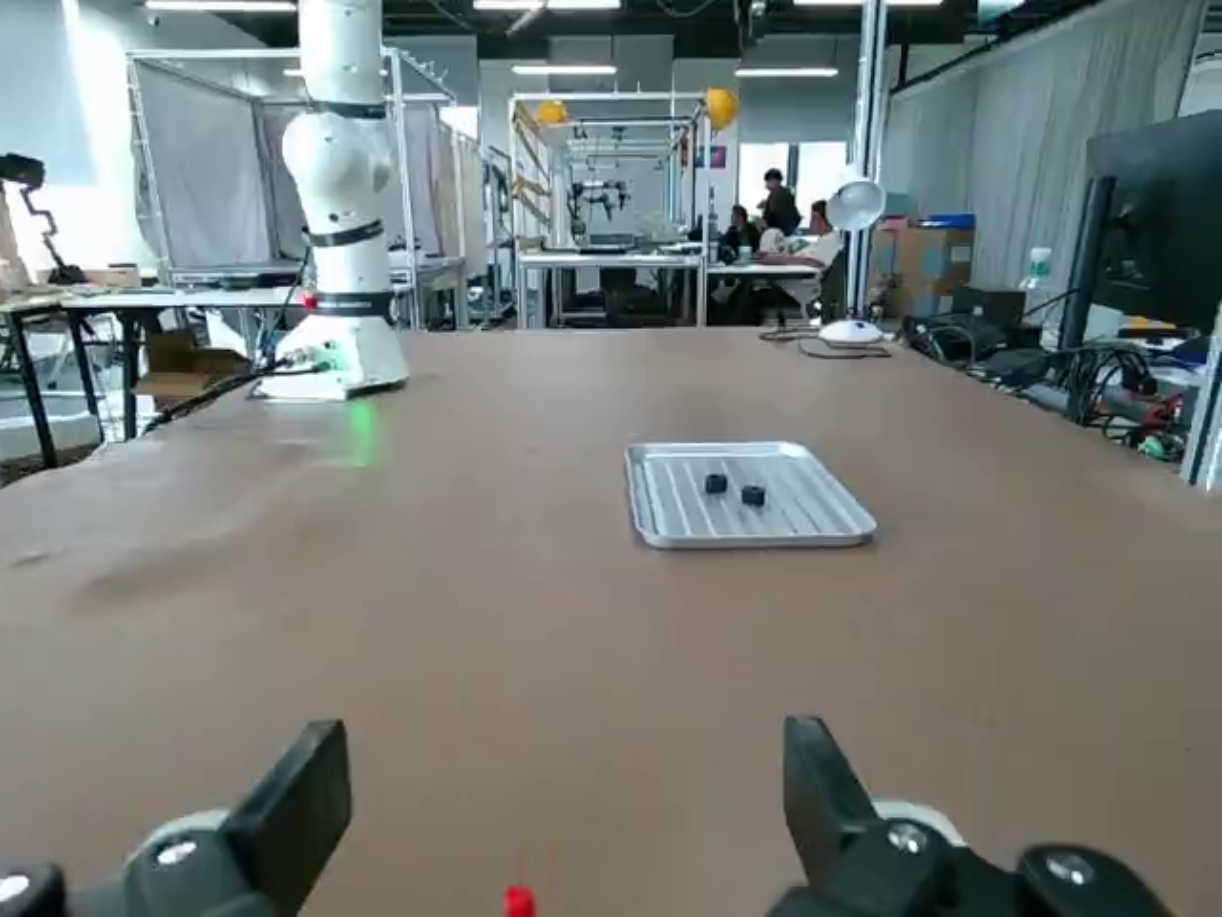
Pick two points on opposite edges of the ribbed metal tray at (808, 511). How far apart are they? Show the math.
Real size ≈ 20.2 cm
Edges: (629, 494), (850, 494)
Size in pixels = 850 − 629 = 221 px
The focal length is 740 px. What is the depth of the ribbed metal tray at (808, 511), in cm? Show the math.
Distance from the camera = focal length × real size ÷ size in pixels = 740 × 20.2 ÷ 221 = 67.6 cm
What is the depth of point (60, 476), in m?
0.77
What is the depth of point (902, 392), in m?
1.12
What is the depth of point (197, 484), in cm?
74.6
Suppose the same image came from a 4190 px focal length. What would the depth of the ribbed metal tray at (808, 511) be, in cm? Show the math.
Distance from the camera = focal length × real size ÷ size in pixels = 4190 × 20.2 ÷ 221 = 383.0 cm
